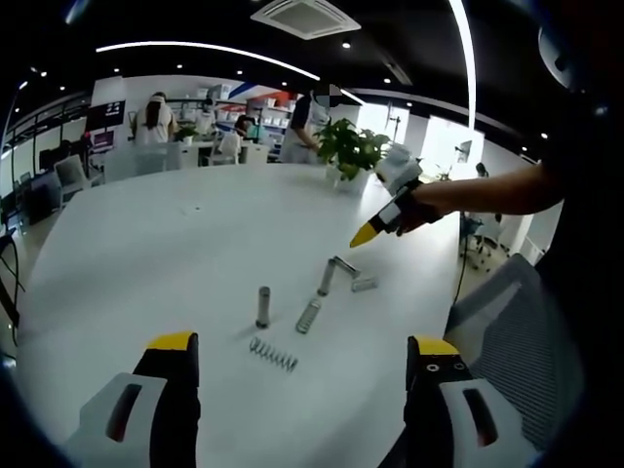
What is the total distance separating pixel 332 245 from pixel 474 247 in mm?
3642

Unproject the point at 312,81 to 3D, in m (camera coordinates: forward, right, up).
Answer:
(4.352, 0.159, 4.368)

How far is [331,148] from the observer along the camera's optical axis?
2.697 feet

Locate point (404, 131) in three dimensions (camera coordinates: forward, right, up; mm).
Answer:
(3997, 2324, 2645)

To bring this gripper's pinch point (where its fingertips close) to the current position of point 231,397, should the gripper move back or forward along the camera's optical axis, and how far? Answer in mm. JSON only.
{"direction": "forward", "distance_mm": 26}

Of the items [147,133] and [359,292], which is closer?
[359,292]

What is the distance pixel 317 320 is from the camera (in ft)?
0.820

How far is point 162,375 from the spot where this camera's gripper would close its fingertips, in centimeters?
8.7

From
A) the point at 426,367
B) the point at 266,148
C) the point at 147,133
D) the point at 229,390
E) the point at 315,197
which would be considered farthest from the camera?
the point at 266,148

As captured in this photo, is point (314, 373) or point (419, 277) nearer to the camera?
point (314, 373)

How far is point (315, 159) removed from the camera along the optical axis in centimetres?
154.4

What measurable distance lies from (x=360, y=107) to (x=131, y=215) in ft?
18.847

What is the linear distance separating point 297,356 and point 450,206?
320mm

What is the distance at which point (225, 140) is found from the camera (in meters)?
2.371

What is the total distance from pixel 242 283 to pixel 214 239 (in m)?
0.139

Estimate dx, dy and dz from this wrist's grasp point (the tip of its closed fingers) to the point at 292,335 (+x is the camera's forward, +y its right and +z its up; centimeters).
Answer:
(10.7, -2.1, -5.1)

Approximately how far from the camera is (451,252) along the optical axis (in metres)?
0.537

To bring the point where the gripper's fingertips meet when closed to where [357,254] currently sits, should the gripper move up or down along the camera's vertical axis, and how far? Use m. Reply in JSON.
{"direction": "up", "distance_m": 0.032}

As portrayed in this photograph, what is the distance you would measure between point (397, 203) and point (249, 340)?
0.927 ft

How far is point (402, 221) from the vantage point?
1.007ft

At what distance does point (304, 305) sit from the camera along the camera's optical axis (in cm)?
27.0

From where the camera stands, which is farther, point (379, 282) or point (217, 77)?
point (217, 77)

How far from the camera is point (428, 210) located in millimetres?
303

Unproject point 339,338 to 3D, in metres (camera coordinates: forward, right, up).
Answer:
(0.229, 0.040, -0.118)

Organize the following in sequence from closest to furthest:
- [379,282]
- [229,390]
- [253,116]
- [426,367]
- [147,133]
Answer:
[426,367]
[229,390]
[379,282]
[147,133]
[253,116]

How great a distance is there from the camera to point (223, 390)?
0.476 ft

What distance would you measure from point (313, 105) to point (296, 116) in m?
0.159
